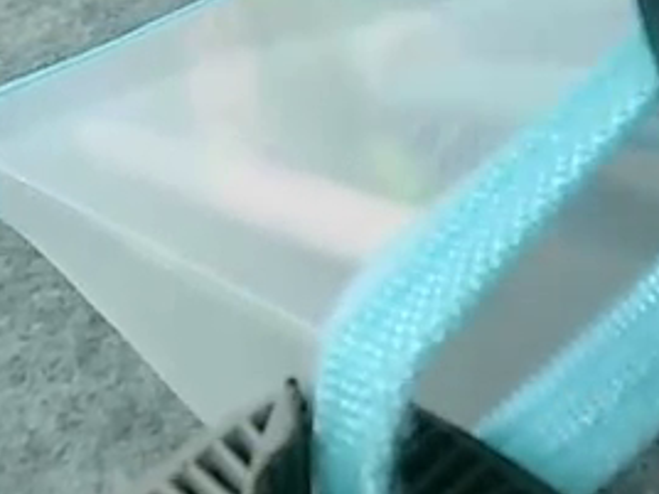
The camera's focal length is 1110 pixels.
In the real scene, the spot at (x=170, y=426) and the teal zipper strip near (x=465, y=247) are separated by 13.2 cm, point to point.
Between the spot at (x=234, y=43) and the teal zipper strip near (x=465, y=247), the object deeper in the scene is the spot at (x=234, y=43).
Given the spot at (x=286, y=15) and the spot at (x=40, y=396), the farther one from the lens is the spot at (x=286, y=15).
